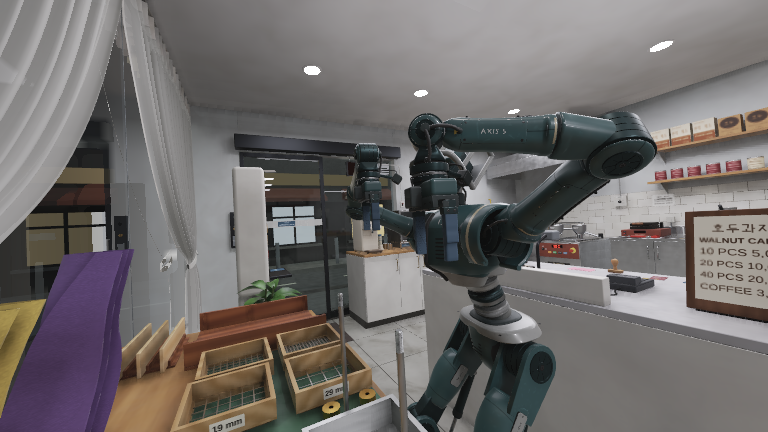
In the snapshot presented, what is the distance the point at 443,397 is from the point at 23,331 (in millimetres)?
1057

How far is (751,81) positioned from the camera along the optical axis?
2796mm

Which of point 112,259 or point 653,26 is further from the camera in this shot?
point 653,26

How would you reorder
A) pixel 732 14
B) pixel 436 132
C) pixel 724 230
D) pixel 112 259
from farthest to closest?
pixel 732 14 → pixel 724 230 → pixel 112 259 → pixel 436 132

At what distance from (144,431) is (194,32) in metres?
2.317

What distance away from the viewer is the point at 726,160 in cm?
296.1

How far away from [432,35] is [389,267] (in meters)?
2.303

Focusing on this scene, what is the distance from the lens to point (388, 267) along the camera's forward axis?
126.70 inches

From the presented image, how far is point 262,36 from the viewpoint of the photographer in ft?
6.412

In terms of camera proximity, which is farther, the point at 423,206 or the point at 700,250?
the point at 700,250

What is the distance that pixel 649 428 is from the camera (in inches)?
34.38

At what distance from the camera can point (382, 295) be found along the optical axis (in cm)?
316.4

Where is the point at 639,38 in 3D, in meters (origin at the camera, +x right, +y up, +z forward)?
(2.095, 1.456, 2.244)

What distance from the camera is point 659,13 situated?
196.7 cm

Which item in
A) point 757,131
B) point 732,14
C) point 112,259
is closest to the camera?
point 112,259

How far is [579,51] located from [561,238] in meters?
2.680

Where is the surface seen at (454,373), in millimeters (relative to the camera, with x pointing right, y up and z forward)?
(253, -564, 981)

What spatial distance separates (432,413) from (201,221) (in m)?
2.942

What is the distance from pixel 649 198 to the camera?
3533 mm

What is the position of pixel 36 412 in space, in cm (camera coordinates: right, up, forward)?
(-53.0, -30.0, 41.8)

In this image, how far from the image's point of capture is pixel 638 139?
1.291 ft

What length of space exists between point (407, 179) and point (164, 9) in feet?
10.090

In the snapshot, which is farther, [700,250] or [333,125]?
[333,125]
